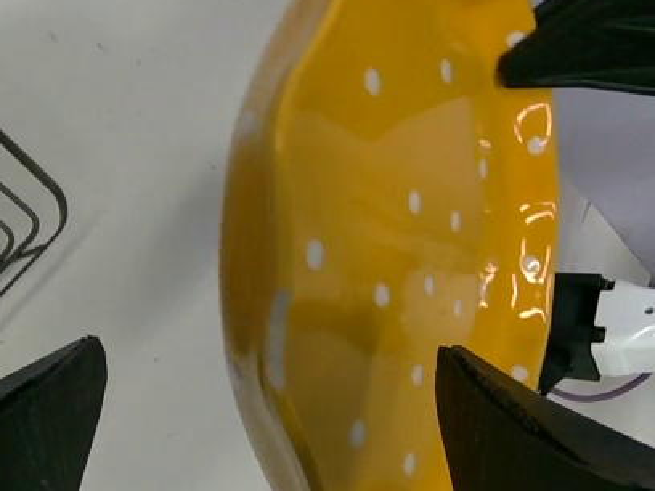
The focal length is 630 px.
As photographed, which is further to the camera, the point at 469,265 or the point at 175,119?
the point at 175,119

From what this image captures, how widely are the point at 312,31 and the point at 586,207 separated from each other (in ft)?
2.468

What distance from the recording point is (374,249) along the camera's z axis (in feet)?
0.594

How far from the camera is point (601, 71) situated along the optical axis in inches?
9.23

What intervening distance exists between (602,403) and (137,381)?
0.553 metres

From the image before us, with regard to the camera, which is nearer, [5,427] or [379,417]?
[5,427]

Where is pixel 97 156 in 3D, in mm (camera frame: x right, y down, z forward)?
(-170, -65, 456)

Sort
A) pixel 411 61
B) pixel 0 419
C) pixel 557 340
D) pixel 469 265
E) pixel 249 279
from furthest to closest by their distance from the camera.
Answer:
pixel 557 340 > pixel 469 265 > pixel 411 61 > pixel 249 279 > pixel 0 419

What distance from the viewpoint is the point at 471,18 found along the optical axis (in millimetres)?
214

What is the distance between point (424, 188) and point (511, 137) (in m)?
0.062

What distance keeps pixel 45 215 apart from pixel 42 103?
0.275 feet

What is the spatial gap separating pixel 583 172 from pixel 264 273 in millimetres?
743

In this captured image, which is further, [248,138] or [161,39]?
[161,39]

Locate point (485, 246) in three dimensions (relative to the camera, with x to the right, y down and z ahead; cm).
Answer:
(6.1, 0.1, 24.7)

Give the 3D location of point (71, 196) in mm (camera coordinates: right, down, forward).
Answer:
(-181, -35, 437)

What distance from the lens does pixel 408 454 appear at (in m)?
0.196

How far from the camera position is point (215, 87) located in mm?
533

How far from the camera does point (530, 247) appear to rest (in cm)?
25.6

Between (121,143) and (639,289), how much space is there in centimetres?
41.0

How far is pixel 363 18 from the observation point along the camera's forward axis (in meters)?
0.170

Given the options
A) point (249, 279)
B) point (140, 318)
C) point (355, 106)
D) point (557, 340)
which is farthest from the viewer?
point (557, 340)

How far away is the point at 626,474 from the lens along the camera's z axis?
7.5 cm

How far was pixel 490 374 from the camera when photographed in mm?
120
